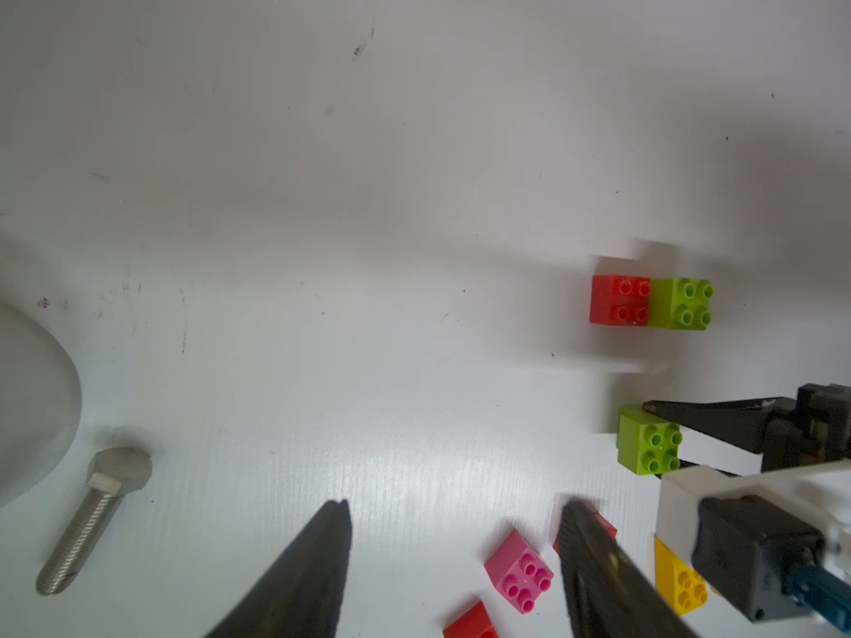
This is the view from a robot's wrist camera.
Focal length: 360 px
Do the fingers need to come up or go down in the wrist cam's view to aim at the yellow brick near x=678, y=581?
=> down
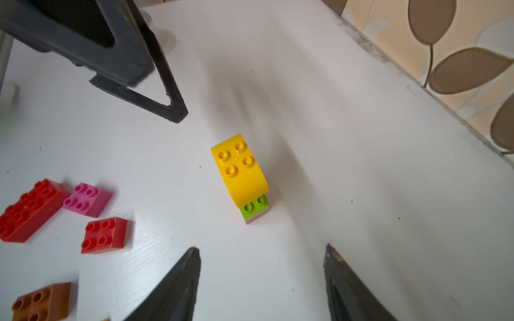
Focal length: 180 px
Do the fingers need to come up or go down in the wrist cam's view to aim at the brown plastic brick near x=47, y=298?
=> down
